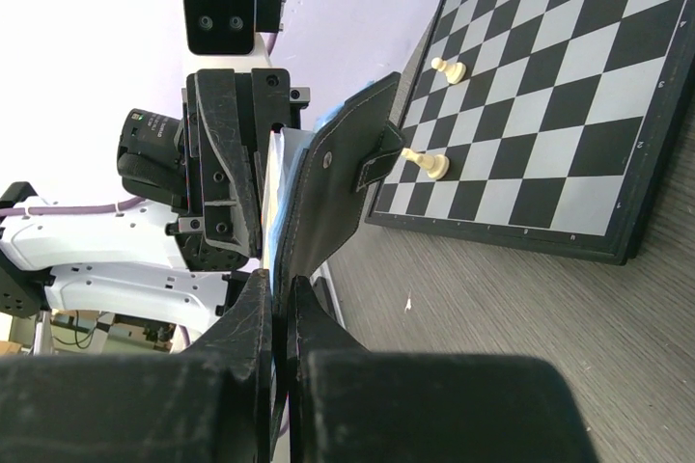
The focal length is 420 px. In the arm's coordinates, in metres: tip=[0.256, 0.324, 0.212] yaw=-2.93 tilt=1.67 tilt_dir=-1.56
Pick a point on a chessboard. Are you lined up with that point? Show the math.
Chessboard: pixel (552, 127)
Going straight down, the gripper lands at: (644, 412)
Gap right in the image ≈ 0.072 m (measured parallel to the ground, though from here the point appears left of the landing spot)
Gap up in the image ≈ 0.167 m
Image right, in the arm's axes = (cos(yaw), sin(yaw)) = (cos(-2.93), sin(-2.93)) = (-0.978, -0.210)
Image up, in the arm's axes = (-sin(yaw), cos(yaw)) = (0.210, -0.978)
Move = gap right × image right + gap up × image up = 0.072 × (-0.978, -0.210) + 0.167 × (0.210, -0.978) = (-0.035, -0.178) m
New position = tip + move = (0.256, 0.324) + (-0.035, -0.178) = (0.221, 0.146) m
Distance to move = √((-0.035)² + (-0.178)²) = 0.181 m
Lined up (within 0.02 m)? 0.181 ≥ 0.02, so no
